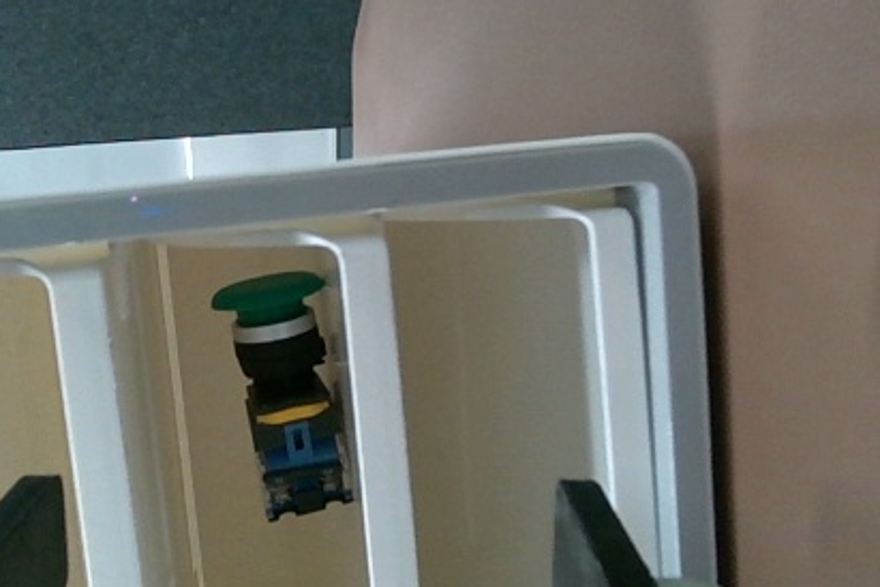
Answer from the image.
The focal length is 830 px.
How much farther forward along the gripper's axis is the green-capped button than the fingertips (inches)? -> 4.3 inches
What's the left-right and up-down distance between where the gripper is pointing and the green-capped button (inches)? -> Left: 0.9 inches; up: 0.9 inches
